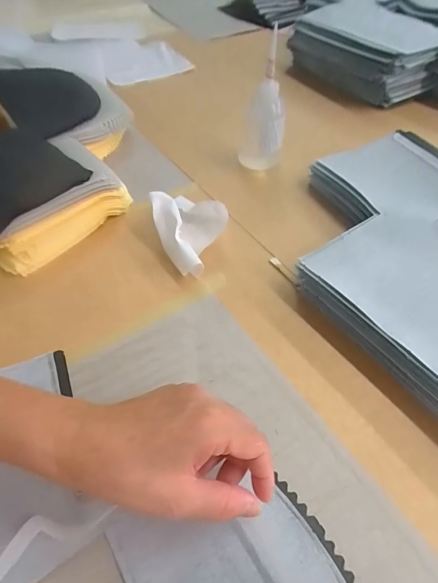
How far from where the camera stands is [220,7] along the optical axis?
95.8 centimetres

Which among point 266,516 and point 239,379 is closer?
point 266,516

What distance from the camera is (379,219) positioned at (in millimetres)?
409

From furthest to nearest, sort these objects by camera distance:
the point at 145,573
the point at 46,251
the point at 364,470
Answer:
the point at 46,251 → the point at 364,470 → the point at 145,573

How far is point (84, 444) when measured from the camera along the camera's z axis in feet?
0.640

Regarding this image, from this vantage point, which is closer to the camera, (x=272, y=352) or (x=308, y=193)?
(x=272, y=352)

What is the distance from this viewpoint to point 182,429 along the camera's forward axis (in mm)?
203

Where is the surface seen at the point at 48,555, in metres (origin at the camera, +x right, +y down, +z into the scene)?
(-0.115, 0.179, 0.231)

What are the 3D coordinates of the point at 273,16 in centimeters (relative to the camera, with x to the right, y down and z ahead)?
(15.3, -78.0, 96.6)

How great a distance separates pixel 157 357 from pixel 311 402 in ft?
0.493

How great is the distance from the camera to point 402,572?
0.237 metres

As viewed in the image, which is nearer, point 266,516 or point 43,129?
point 266,516

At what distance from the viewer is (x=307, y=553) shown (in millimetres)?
241

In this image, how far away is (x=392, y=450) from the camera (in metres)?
0.288

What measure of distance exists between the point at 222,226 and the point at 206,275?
0.207 feet

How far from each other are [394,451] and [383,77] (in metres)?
0.633

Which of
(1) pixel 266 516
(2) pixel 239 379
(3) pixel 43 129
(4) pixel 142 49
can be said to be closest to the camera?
(1) pixel 266 516

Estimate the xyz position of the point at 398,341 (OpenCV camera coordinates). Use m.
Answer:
(0.162, 0.045, 0.307)

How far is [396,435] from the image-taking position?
29.6 cm

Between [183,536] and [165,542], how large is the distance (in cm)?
1.3

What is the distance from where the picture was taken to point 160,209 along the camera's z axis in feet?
1.317

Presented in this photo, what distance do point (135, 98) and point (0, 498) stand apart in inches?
29.80

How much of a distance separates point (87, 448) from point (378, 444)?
0.773 feet
